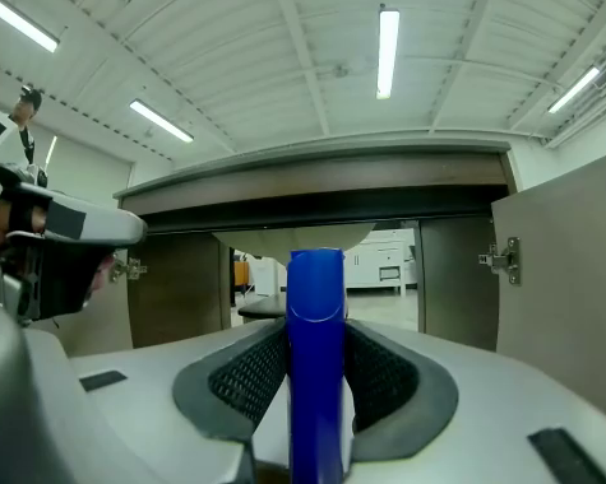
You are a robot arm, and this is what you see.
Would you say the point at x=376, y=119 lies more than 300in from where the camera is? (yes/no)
no
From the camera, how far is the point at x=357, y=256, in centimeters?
Approximately 247.6cm.
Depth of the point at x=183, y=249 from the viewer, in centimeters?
Estimated at 52.8cm.
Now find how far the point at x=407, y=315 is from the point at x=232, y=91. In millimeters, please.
Looks like 3428mm.
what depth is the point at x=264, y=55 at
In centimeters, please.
It's about 161.7cm away.
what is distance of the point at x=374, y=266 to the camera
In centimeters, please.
Maybe 242.2cm.
